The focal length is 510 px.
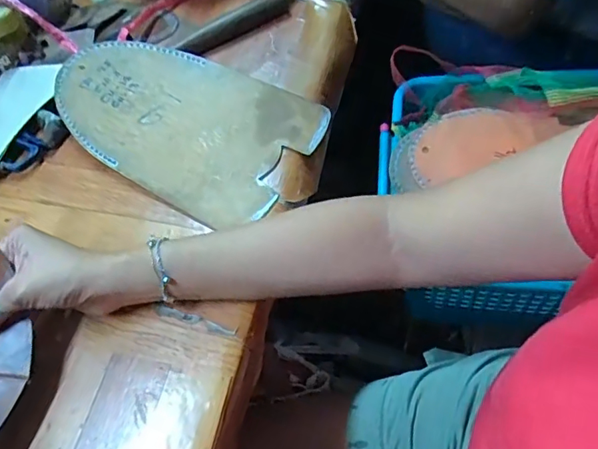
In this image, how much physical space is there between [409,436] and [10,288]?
0.381 m

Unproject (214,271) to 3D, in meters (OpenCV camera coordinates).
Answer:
(-0.065, 0.036, 0.395)

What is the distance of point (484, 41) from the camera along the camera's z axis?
68.9 centimetres

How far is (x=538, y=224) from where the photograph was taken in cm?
30.3

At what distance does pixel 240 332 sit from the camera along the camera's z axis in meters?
0.411

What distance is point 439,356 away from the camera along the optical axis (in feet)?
2.061

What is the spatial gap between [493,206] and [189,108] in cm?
34.0

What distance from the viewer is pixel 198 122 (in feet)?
1.738

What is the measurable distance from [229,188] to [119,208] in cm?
10.9

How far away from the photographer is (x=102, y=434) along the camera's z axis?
379 mm

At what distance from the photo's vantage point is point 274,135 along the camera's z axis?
51.0 centimetres

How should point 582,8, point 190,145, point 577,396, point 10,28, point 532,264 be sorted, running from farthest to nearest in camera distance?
1. point 582,8
2. point 10,28
3. point 190,145
4. point 532,264
5. point 577,396

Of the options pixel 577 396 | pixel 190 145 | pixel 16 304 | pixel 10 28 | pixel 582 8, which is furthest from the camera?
pixel 582 8

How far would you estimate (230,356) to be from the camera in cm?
40.2

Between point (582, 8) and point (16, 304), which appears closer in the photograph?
point (16, 304)

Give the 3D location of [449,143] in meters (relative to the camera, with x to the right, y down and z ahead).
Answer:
(0.177, -0.095, 0.602)

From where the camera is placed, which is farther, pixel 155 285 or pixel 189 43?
pixel 189 43

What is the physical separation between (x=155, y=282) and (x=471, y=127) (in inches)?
16.03

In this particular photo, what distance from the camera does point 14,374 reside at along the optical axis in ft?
1.241

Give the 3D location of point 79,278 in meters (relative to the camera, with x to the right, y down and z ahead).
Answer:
(-0.163, 0.040, 0.379)

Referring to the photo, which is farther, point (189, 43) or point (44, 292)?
point (189, 43)

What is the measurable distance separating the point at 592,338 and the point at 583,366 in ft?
0.045

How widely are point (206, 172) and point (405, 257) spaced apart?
0.217 metres
